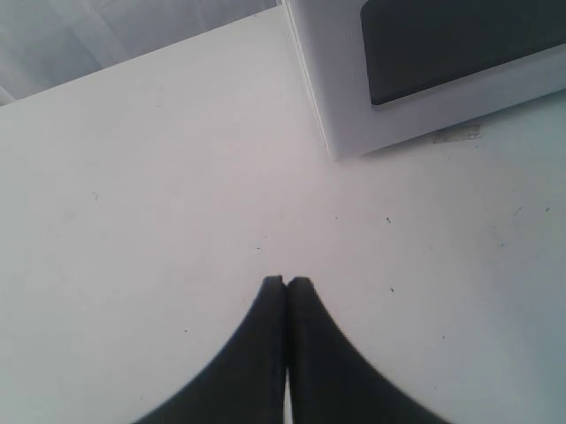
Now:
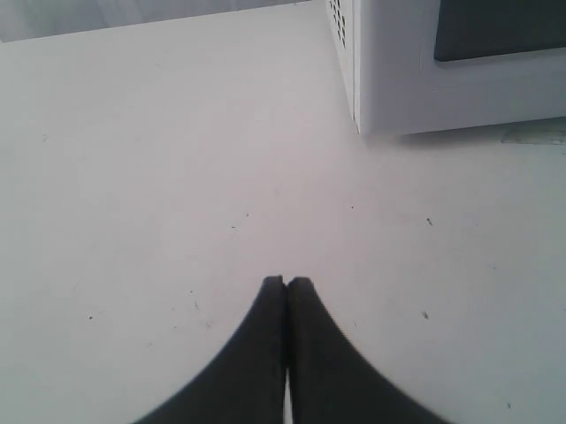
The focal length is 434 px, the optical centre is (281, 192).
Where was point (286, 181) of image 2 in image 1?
[286, 203]
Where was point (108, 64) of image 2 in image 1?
[119, 111]
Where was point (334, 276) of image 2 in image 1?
[331, 273]
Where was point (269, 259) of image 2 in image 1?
[287, 267]
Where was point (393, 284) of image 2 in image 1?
[368, 272]
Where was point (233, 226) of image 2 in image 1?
[258, 247]
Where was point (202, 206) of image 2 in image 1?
[233, 234]
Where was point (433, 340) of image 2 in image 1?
[395, 304]
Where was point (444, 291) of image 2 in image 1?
[400, 270]
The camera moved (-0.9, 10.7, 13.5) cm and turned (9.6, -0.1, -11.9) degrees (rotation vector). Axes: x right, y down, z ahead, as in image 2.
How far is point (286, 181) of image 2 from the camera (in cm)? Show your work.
Match in image 1: (286, 203)
Lens distortion: small
Corrected for the turn = (286, 203) rotated by (-9.6, 0.1, 11.9) degrees = (277, 277)
Shift in y = 277 - 181 = 96 px
Pixels from centre = 277 - 192 = 85 px
Depth = (focal length × move down - pixels from centre × move ahead) / shift = (434 × 10.7 - 85 × 13.5) / 96 = (4643.8 - 1147.5) / 96 = 3496.3 / 96 = 36.4 cm
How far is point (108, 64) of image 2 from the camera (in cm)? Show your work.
Match in image 1: (119, 111)
Lens distortion: small
Corrected for the turn = (119, 111) rotated by (-9.6, 0.1, 11.9) degrees = (136, 154)
Shift in y = 154 - 64 = 90 px
Pixels from centre = 154 - 192 = -38 px
Depth = (focal length × move down - pixels from centre × move ahead) / shift = (434 × 10.7 - (-38) × 13.5) / 90 = (4643.8 - (-513)) / 90 = 5156.8 / 90 = 57.3 cm
